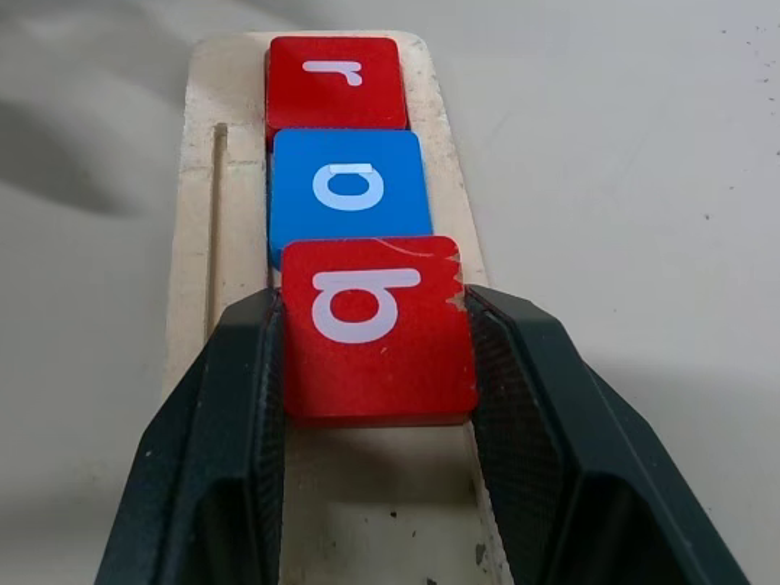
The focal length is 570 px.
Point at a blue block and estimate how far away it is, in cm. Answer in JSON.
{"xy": [345, 183], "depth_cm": 11.4}
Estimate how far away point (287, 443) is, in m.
0.093
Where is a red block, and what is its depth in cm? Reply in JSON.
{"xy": [326, 81], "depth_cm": 13.0}
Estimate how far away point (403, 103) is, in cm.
12.8
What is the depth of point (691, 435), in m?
0.096
